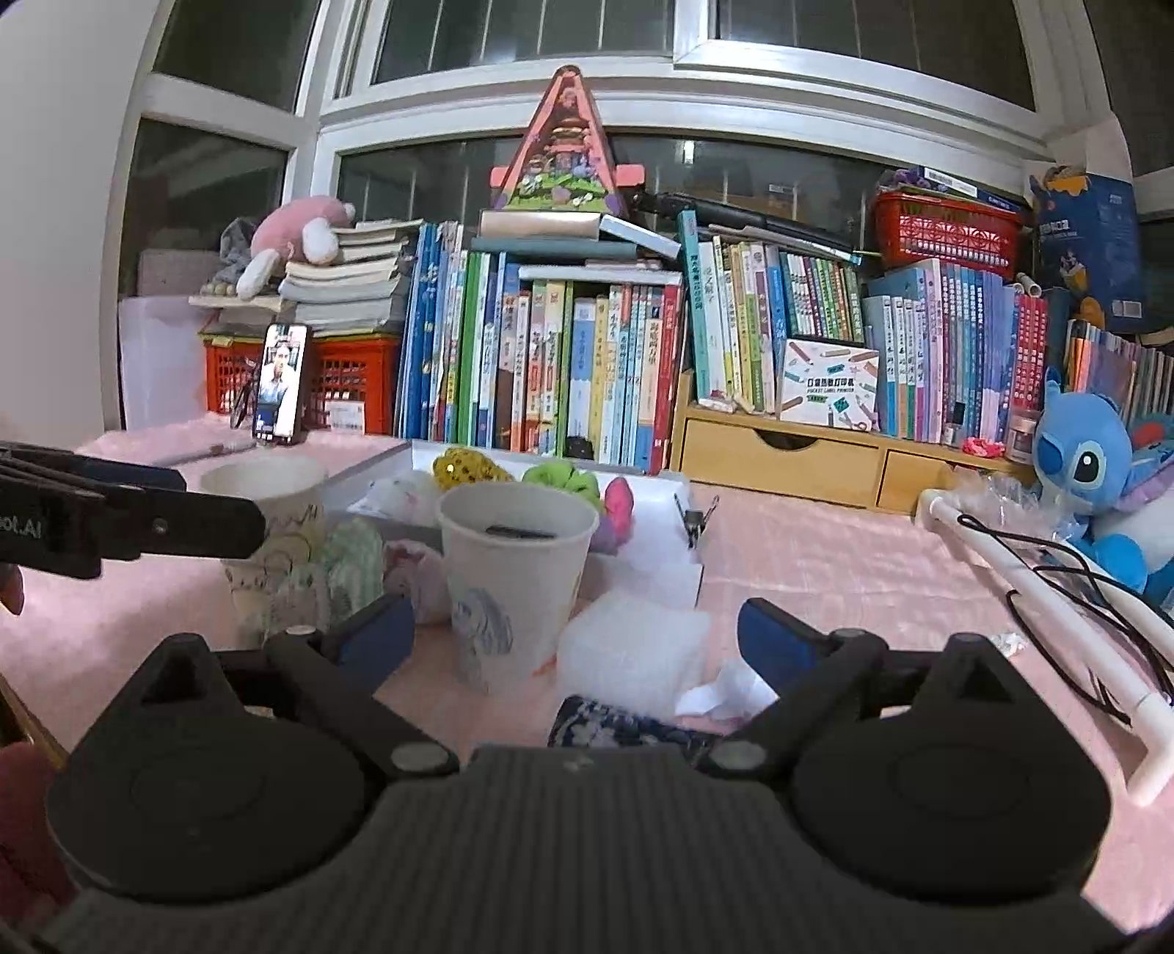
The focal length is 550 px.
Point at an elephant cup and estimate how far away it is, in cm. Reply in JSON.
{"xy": [514, 573], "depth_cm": 22.3}
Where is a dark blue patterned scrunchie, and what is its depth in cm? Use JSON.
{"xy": [624, 727], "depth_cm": 19.5}
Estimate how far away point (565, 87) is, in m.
0.649
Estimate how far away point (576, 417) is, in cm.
71.4
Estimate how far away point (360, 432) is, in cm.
70.2
